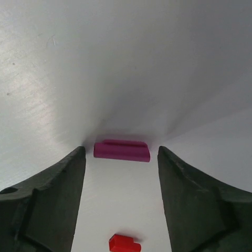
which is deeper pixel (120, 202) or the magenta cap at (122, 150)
Pixel (120, 202).
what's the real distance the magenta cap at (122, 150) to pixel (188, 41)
Roughly 8.4 centimeters.
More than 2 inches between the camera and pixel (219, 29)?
Yes.
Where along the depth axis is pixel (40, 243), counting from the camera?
Roughly 7.2 centimeters.
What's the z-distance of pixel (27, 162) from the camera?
Roughly 14.9 centimeters.
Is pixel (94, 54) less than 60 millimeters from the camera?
No.
